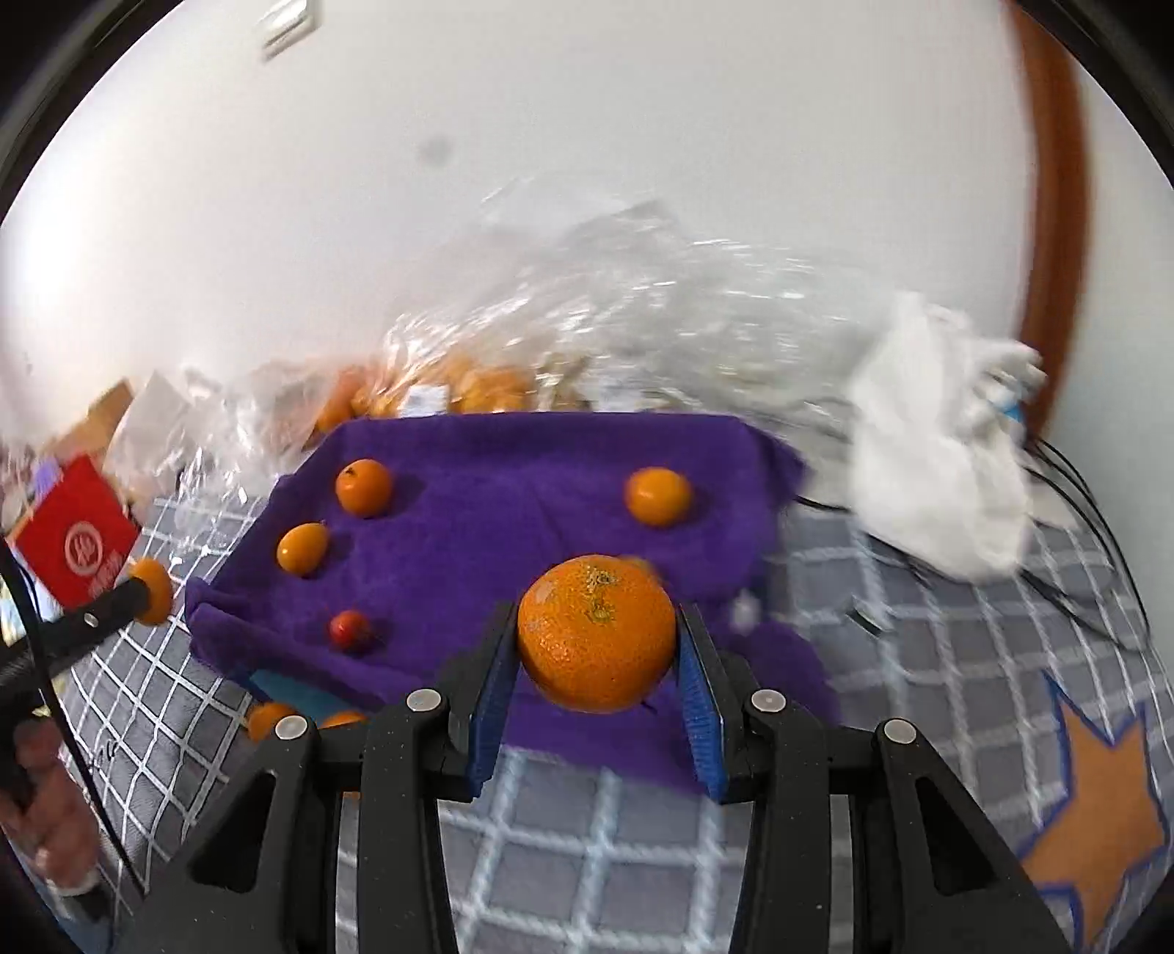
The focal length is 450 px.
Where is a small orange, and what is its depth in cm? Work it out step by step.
Pixel: (658, 494)
Edges: (625, 497), (693, 497)
Size in the image = 693 - 625 = 68 px
Actual size ≈ 3.8 cm
Depth = focal length · actual size / size in the image = 450 · 3.8 / 68 = 25.1 cm
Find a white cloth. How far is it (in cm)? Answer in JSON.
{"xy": [935, 475], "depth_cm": 18.6}
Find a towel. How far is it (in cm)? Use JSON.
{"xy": [499, 498], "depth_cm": 29.8}
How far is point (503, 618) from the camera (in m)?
0.107
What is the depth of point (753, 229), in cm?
33.9
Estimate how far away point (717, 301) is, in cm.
33.3
